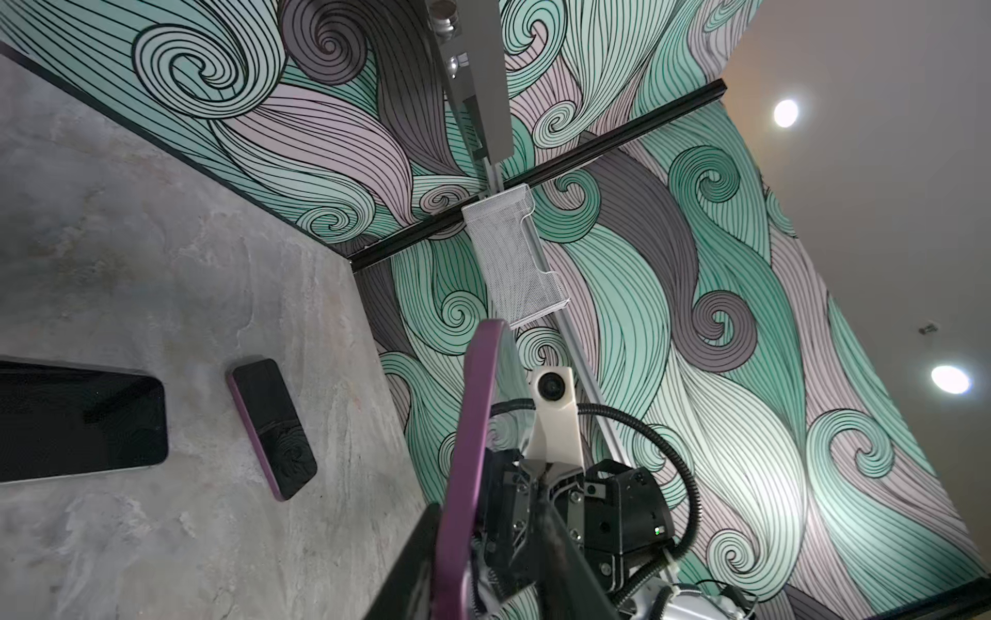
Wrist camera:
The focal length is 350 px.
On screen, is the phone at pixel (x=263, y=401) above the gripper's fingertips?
Yes.
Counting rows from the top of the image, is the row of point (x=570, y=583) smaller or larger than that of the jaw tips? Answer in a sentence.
The row number is larger for point (x=570, y=583).
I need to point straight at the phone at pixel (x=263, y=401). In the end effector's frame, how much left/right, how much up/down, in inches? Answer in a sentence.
To line the gripper up with the phone at pixel (x=263, y=401) in its own frame, it should move 9.9 in to the left and 6.6 in down.
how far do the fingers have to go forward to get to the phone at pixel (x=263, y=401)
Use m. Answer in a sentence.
Depth-wise, along the approach, the phone at pixel (x=263, y=401) lies in front of the fingers by 0.256 m.
